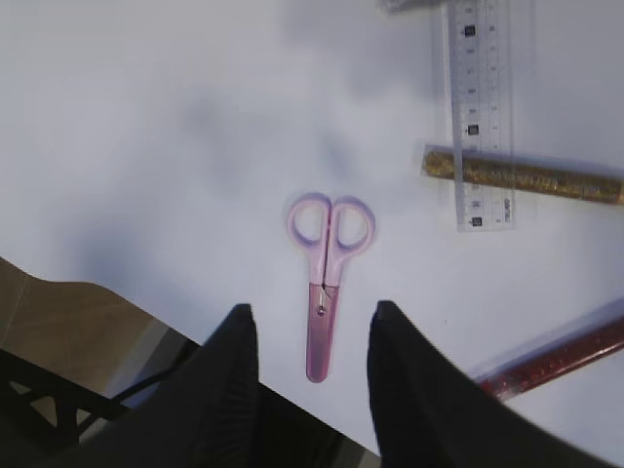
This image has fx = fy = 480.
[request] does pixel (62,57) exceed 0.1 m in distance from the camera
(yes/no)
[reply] yes
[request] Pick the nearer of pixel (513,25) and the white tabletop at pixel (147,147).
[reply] pixel (513,25)
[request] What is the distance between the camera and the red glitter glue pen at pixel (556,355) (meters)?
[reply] 0.272 m
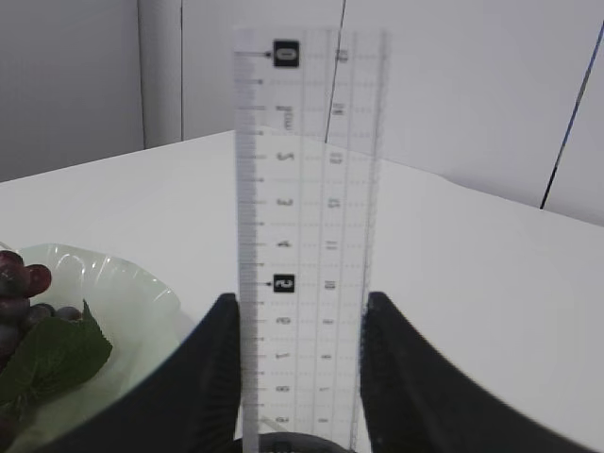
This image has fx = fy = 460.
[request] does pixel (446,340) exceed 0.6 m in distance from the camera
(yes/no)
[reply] no
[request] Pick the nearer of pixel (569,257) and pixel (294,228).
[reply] pixel (294,228)
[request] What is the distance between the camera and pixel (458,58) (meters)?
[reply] 0.745 m
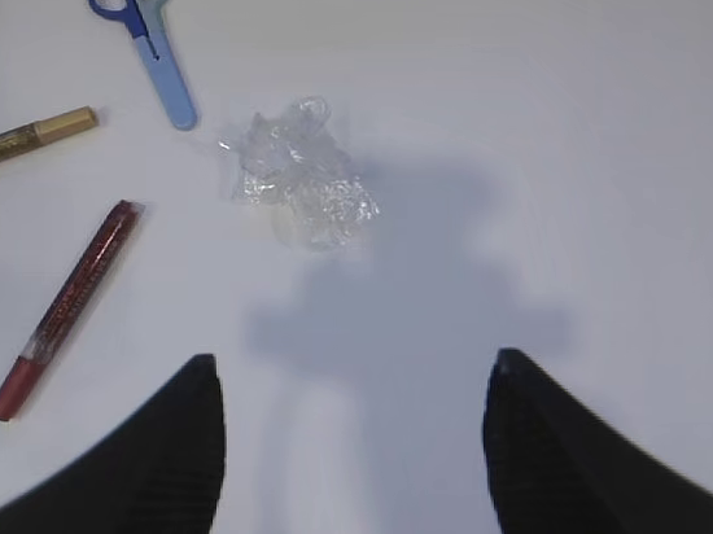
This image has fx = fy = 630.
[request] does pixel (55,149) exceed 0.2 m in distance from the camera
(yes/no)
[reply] yes
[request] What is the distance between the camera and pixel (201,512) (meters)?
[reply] 0.105 m
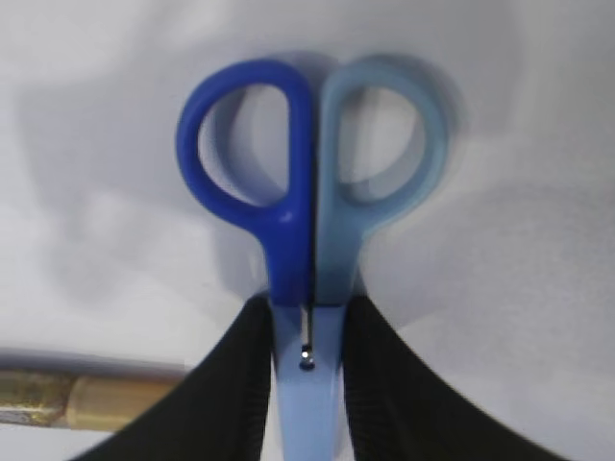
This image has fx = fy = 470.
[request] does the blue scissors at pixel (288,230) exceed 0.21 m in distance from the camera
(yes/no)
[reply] no
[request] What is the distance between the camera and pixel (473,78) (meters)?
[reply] 0.088 m
